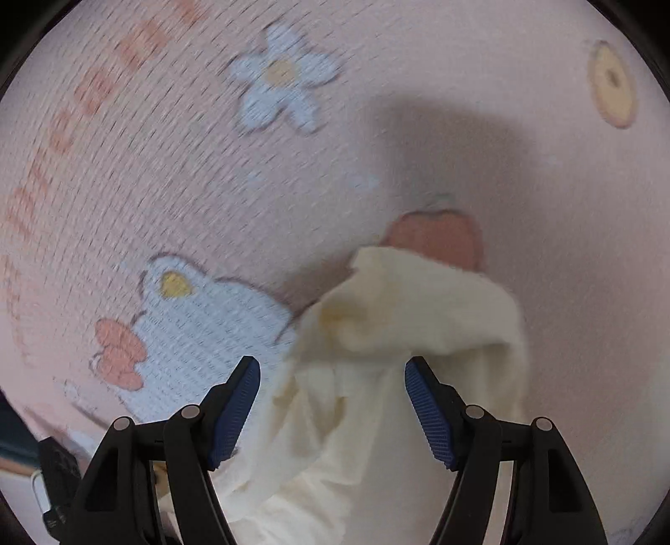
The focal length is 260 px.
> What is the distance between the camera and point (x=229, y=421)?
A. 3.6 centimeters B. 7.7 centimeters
B
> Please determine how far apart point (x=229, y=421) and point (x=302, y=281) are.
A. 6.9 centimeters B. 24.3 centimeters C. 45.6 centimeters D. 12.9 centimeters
A
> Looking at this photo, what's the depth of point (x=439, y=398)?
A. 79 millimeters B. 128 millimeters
A
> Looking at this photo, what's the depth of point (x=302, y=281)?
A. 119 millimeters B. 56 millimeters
A
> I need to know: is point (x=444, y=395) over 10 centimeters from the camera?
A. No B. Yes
A
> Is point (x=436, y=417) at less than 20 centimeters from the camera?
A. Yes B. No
A
